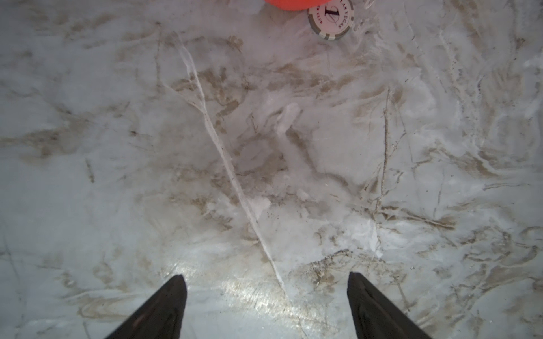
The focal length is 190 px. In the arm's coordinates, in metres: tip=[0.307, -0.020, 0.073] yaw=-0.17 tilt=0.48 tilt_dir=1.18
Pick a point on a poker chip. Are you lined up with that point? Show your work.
Poker chip: pixel (332, 15)
Going straight down, the gripper lands at: (257, 242)
Error right in the image ≈ 0.066 m
Error up in the image ≈ 0.180 m
Image right, in the arm's axes = (cos(yaw), sin(yaw)) = (cos(-0.17), sin(-0.17)) = (0.986, -0.169)
Image up, in the arm's axes = (-sin(yaw), cos(yaw)) = (0.169, 0.986)
Move = error right * image right + error up * image up = 0.066 * (0.986, -0.169) + 0.180 * (0.169, 0.986) = (0.095, 0.166) m
Goal = tip + move = (0.307, -0.020) + (0.095, 0.166) = (0.402, 0.146) m
Length of the move = sqrt(0.095^2 + 0.166^2) = 0.191 m
Lined up (within 0.02 m)? 0.191 >= 0.02, so no
